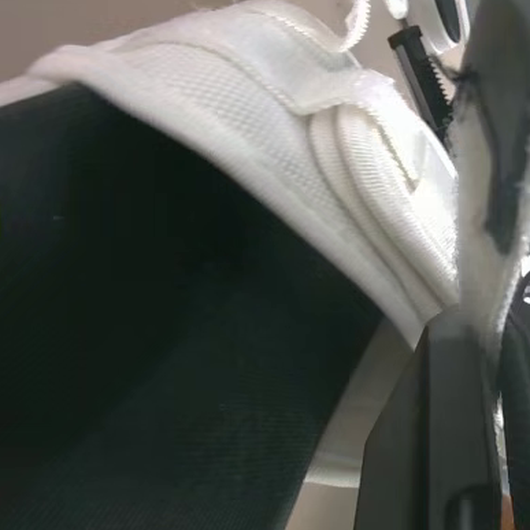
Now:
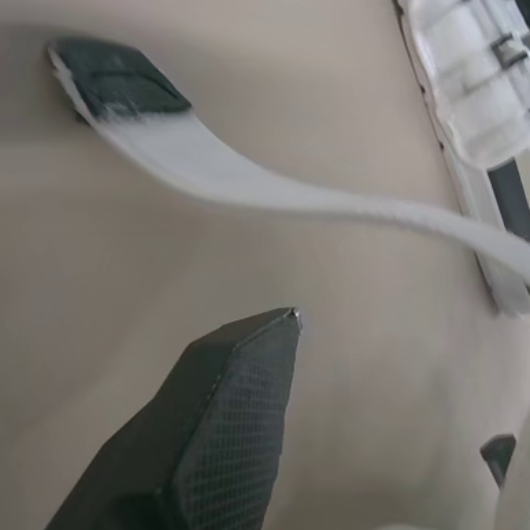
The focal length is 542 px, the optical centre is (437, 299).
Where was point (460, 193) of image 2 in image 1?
out of view
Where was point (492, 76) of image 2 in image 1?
out of view
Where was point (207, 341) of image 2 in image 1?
on the gripper
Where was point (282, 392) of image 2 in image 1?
on the gripper
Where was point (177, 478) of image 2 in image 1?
on the gripper
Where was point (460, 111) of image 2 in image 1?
out of view
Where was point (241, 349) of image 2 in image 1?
on the gripper
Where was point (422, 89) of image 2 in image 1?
out of view
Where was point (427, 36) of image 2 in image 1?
out of view
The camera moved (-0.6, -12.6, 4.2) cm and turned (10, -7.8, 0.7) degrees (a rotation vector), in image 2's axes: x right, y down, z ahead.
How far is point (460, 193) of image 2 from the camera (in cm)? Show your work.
Same point in image 1: out of view, so can't triangulate
Depth ≈ 32.7 cm
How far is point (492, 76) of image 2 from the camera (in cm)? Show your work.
Same point in image 1: out of view, so can't triangulate
Depth ≈ 29.6 cm
